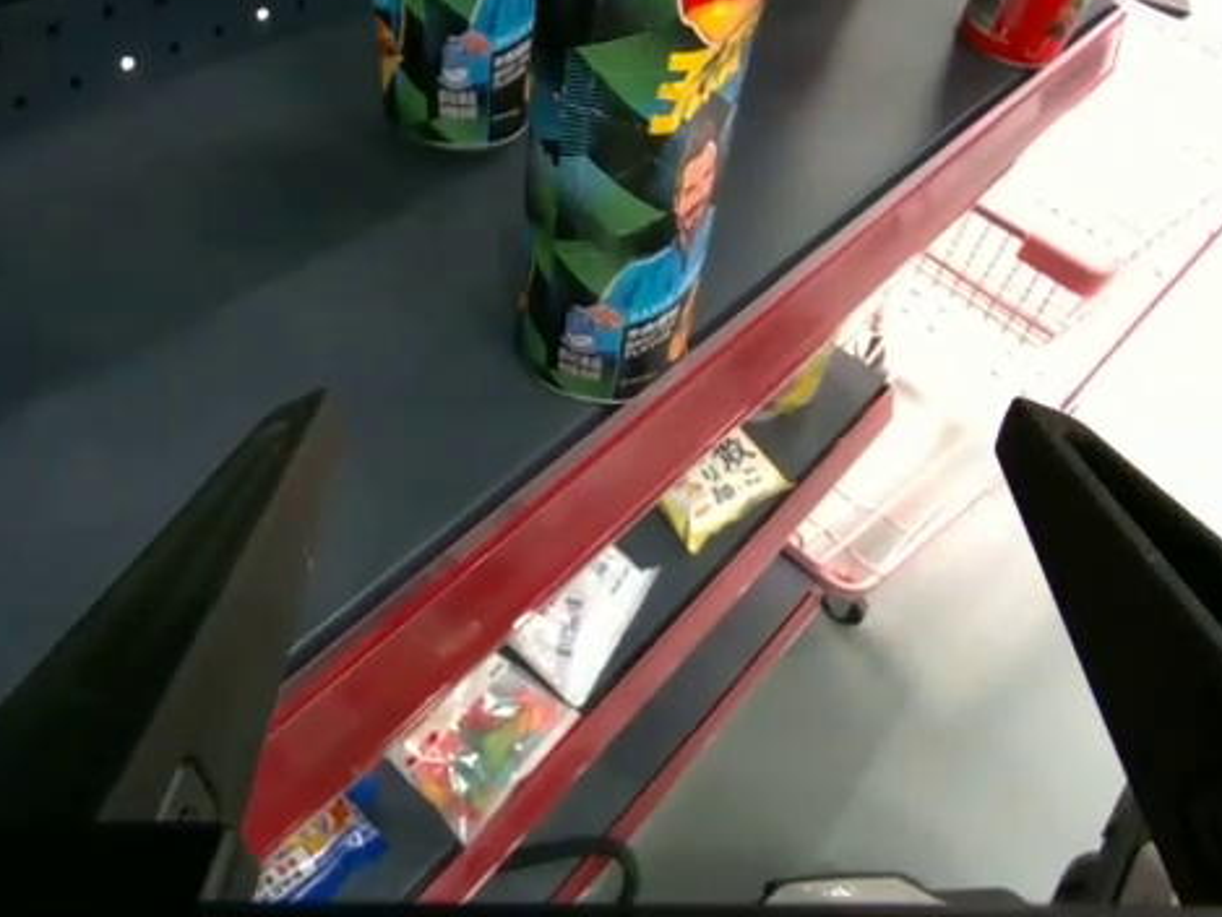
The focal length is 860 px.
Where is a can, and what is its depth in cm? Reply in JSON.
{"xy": [644, 40], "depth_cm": 23.5}
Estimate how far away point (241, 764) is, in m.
0.093
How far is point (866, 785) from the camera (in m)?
1.203
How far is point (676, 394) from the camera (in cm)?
33.8
